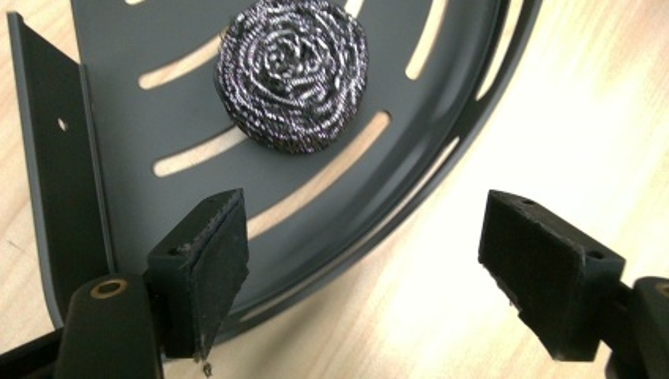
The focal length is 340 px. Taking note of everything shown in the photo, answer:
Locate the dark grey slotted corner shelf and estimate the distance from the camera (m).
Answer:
(119,111), 0.154 m

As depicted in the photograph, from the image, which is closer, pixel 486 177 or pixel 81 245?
pixel 81 245

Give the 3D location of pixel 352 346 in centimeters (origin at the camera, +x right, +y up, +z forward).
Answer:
(0.8, -7.0, 15.2)

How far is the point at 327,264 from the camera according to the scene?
14.8cm

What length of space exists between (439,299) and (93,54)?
194mm

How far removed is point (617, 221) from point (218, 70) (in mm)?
200

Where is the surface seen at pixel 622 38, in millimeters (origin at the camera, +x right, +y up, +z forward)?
(154, 81, 181)

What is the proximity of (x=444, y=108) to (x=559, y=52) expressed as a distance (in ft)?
0.237

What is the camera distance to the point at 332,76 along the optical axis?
0.125 meters

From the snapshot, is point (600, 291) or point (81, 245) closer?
point (600, 291)

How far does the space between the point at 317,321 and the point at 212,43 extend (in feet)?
0.451

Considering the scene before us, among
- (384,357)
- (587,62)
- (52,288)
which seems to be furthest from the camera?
(587,62)

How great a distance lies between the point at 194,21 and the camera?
0.162 m

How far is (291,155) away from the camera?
0.520 ft

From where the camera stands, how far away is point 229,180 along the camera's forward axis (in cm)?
15.5

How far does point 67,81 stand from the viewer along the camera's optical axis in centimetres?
14.0

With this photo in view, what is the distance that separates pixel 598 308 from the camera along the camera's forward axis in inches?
2.62

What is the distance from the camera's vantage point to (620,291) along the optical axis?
6.5cm
